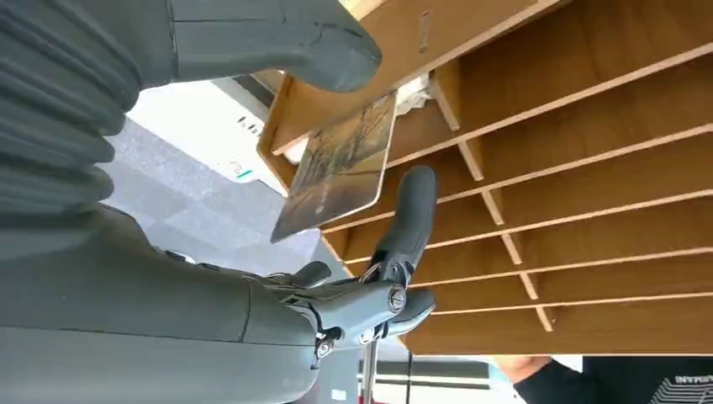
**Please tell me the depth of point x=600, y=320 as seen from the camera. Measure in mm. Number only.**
195

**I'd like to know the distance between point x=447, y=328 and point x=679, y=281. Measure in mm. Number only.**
128

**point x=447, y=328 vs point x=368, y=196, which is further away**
point x=447, y=328

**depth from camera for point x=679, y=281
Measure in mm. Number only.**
160

